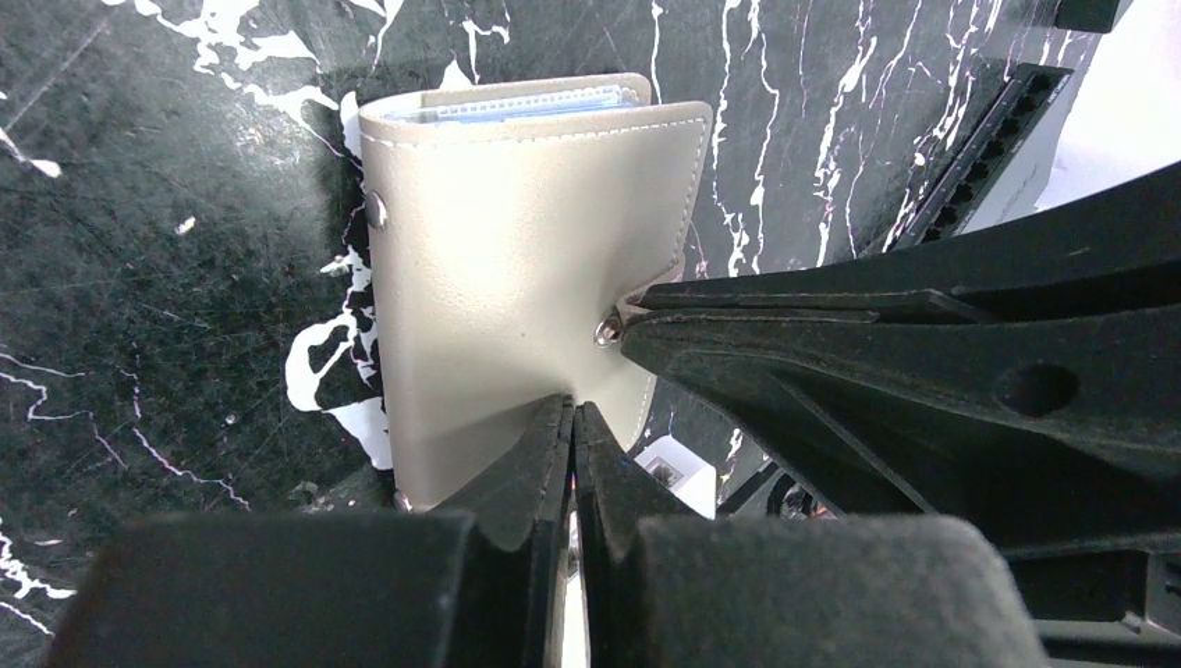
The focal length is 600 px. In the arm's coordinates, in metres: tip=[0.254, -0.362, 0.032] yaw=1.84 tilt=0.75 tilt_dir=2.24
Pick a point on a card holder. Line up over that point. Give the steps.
Card holder: pixel (531, 205)
Going straight down, the gripper lands at: (519, 371)
Offset right in the image: about -0.008 m
Offset up in the image: about 0.056 m
Image right, in the arm's axes = (cos(yaw), sin(yaw)) = (cos(1.84), sin(1.84)) = (-0.266, 0.964)
Image up, in the arm's axes = (-sin(yaw), cos(yaw)) = (-0.964, -0.266)
Move = offset right * image right + offset up * image up = -0.008 * (-0.266, 0.964) + 0.056 * (-0.964, -0.266) = (-0.052, -0.023) m
Goal = tip + move = (0.254, -0.362) + (-0.052, -0.023) = (0.202, -0.385) m
Distance to move = sqrt((-0.052)^2 + (-0.023)^2) = 0.057 m
Lined up to begin with (within 0.02 m)? 0.057 >= 0.02, so no
